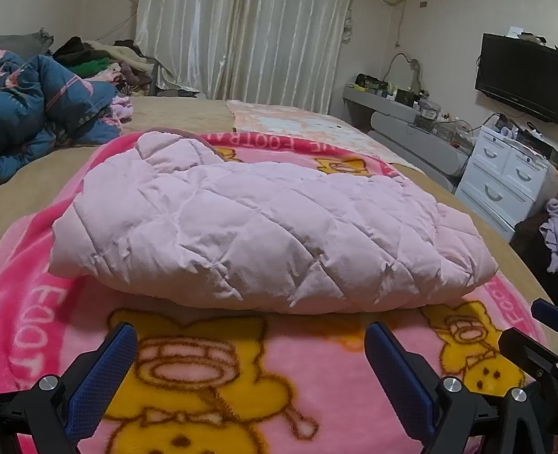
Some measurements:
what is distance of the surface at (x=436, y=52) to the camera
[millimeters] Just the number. 1949
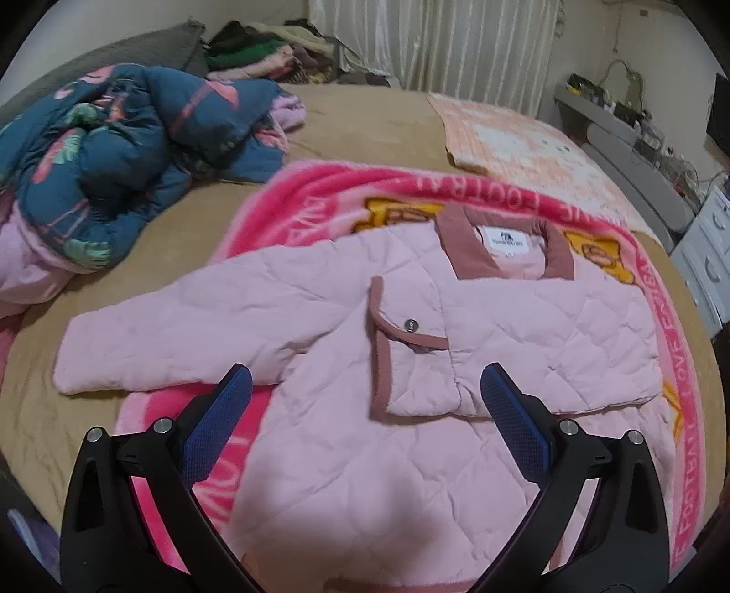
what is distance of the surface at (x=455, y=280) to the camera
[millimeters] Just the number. 340
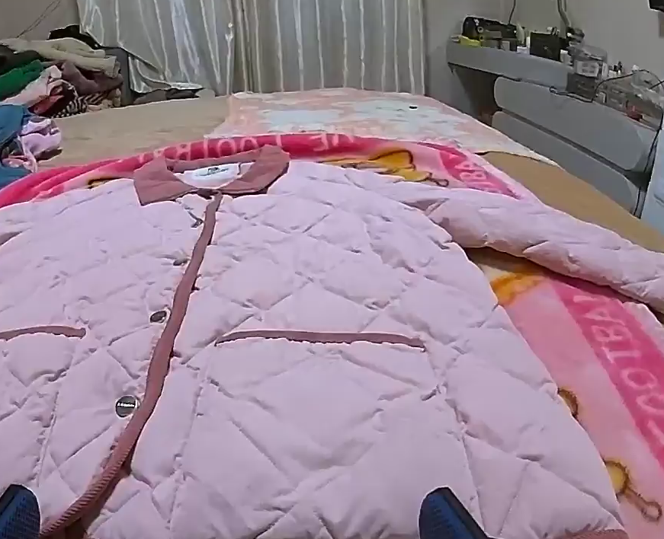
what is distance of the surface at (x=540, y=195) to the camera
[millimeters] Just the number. 735
